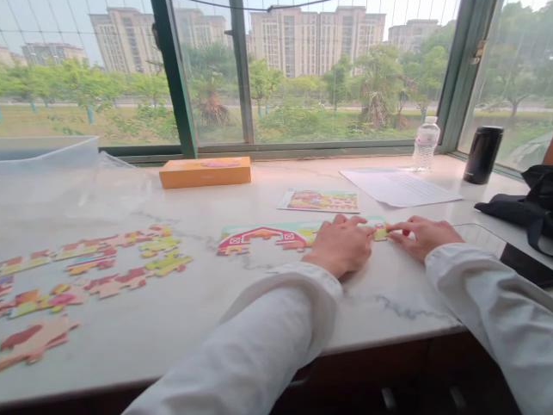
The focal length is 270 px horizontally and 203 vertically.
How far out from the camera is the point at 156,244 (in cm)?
51.9

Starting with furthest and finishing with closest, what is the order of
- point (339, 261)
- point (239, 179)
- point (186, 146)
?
point (186, 146)
point (239, 179)
point (339, 261)

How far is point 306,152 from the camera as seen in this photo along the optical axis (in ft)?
3.295

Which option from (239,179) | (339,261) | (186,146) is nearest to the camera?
(339,261)

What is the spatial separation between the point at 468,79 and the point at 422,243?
88.8 cm

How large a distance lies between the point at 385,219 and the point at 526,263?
0.230 meters

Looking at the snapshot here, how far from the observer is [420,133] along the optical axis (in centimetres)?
74.2

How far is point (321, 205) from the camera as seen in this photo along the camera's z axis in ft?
2.007

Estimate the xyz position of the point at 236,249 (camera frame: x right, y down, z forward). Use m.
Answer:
(-0.062, 0.085, 0.489)

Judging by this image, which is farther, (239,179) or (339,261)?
(239,179)

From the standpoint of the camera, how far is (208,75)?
6356 mm

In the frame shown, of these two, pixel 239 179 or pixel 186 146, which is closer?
pixel 239 179

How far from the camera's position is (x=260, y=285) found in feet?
1.124

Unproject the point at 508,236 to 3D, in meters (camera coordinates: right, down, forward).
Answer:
(0.401, 0.068, 0.452)

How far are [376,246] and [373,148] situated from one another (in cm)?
71.7

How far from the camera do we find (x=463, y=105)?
33.59 inches

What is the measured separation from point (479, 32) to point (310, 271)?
1072 millimetres

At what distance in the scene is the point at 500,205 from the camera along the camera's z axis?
512mm

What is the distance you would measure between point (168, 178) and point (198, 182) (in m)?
0.073

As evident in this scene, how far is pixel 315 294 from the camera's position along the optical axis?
33.0cm

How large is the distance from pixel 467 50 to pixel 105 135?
6023 millimetres

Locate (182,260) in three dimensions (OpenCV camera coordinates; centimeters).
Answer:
(-14.1, 10.1, 47.5)
